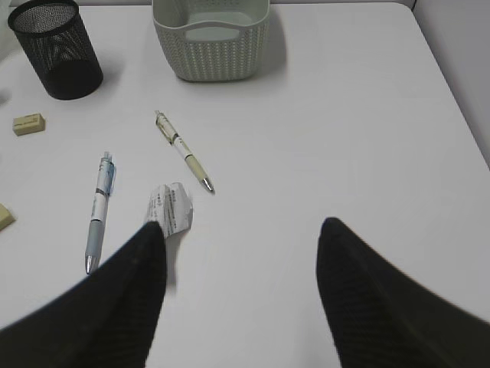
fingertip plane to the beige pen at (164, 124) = 345 millimeters.
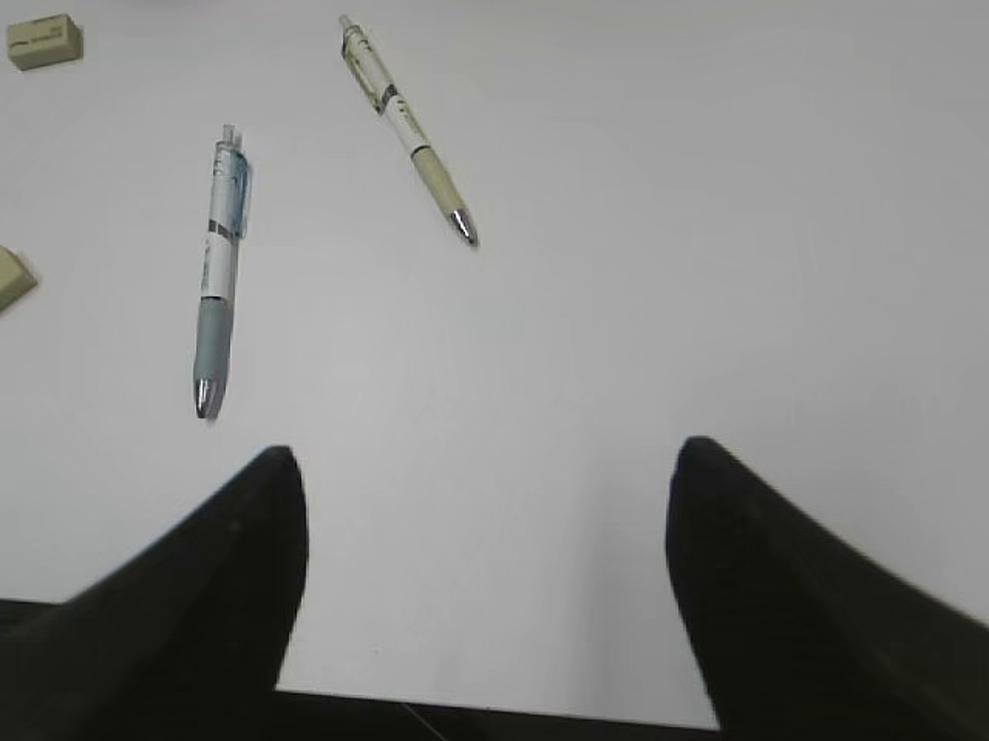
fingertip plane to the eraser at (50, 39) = 323 millimeters.
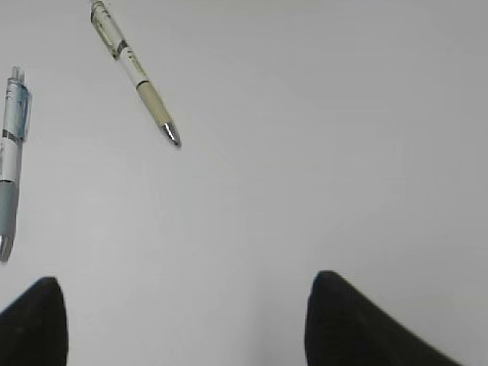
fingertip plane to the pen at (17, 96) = 269 millimeters.
